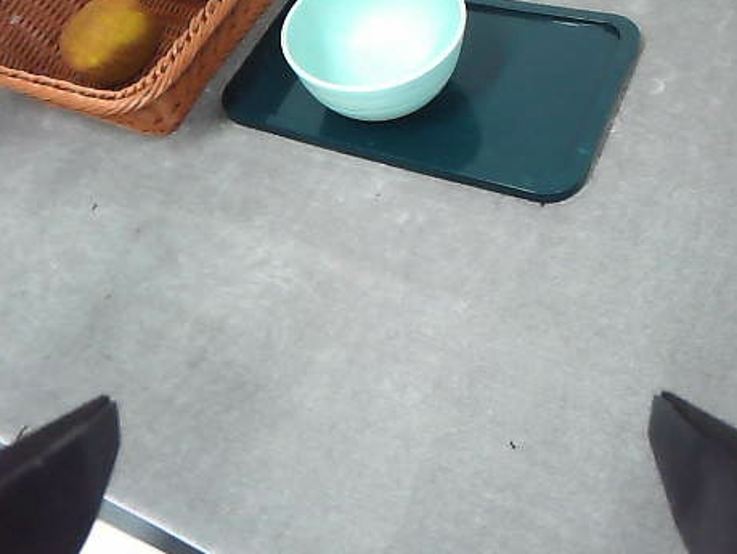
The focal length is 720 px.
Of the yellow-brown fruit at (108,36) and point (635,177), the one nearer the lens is point (635,177).
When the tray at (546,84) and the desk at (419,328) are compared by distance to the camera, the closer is the desk.
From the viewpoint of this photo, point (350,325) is forty-two centimetres away.
